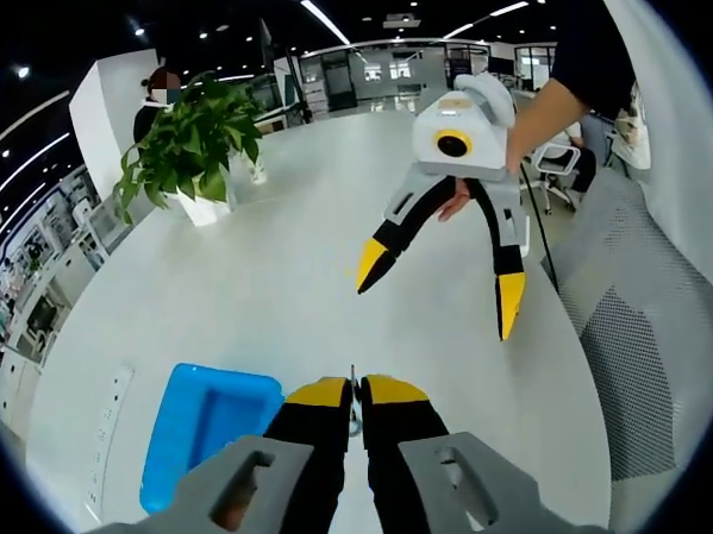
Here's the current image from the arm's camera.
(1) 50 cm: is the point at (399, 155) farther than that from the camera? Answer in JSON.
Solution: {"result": true}
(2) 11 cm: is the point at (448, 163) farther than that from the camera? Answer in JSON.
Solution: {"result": true}
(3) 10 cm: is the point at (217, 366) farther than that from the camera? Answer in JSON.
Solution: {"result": true}
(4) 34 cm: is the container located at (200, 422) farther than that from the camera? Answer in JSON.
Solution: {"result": false}
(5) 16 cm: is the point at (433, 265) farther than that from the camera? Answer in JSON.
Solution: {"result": true}
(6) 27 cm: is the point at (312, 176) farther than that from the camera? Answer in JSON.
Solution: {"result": true}
